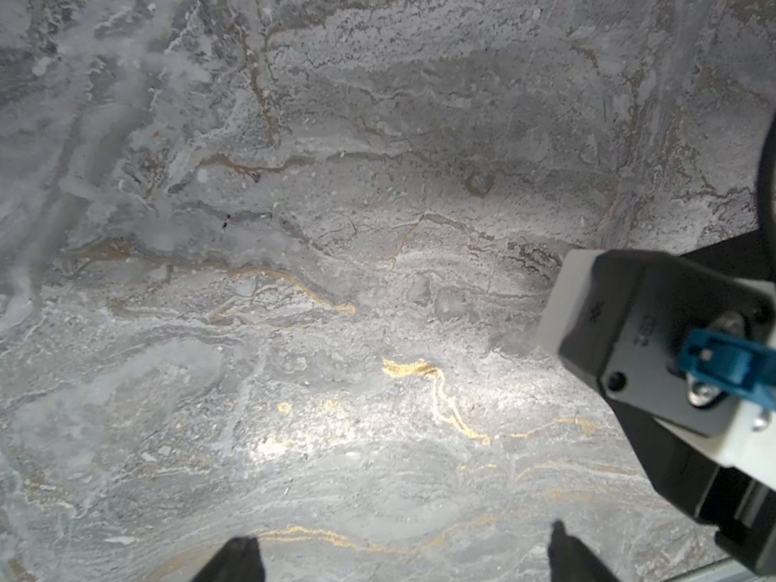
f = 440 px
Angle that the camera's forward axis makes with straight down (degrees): 14
